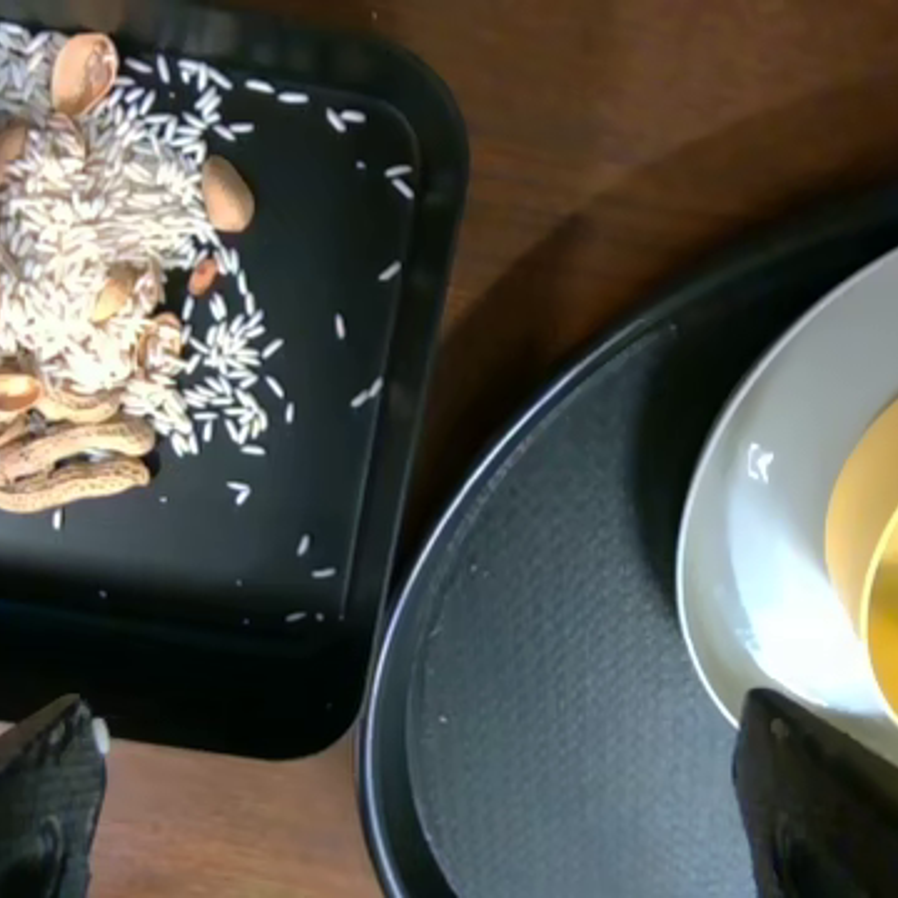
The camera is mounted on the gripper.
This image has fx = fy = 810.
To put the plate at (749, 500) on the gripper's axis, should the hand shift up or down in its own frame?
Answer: down
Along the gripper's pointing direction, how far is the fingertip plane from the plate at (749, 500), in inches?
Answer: 5.6
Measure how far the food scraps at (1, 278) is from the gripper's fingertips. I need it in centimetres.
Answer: 17.0
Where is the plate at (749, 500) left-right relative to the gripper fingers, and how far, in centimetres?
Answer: right: 9.8
